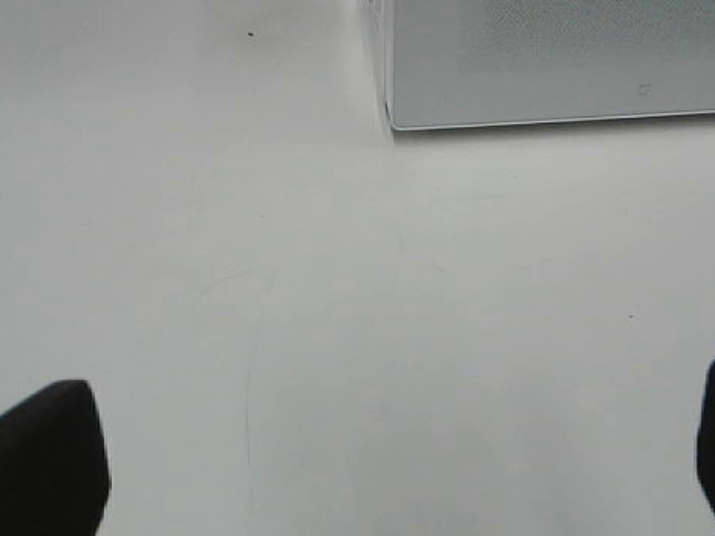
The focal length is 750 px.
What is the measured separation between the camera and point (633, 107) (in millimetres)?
545

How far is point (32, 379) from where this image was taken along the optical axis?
43.6 cm

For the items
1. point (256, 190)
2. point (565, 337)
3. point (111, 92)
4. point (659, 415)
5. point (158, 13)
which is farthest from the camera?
point (158, 13)

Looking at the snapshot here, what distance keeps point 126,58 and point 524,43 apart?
32.8cm

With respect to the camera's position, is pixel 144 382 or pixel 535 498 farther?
pixel 144 382

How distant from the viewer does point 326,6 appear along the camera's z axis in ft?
2.216

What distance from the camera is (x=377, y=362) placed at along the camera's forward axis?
43.4cm

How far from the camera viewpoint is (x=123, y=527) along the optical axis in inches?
14.94

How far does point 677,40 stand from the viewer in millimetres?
503

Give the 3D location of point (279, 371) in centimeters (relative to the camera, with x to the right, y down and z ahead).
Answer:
(-4.4, 5.9, 43.3)

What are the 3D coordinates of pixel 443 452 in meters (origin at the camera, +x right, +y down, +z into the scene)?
(0.045, 0.097, 0.396)

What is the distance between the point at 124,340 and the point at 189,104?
21.8cm

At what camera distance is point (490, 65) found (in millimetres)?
509

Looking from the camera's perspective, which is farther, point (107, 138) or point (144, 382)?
point (107, 138)

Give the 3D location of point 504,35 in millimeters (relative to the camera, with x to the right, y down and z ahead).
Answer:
(97, -153, 493)

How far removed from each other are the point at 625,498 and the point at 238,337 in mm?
229

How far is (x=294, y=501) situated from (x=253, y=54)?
388 millimetres

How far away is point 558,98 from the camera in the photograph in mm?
534

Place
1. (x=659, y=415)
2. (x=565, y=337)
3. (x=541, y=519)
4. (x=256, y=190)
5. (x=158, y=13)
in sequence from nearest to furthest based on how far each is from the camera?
(x=541, y=519), (x=659, y=415), (x=565, y=337), (x=256, y=190), (x=158, y=13)

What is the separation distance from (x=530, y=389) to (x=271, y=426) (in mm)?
143

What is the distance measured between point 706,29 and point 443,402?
311mm

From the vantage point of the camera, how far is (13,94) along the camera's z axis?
603 millimetres
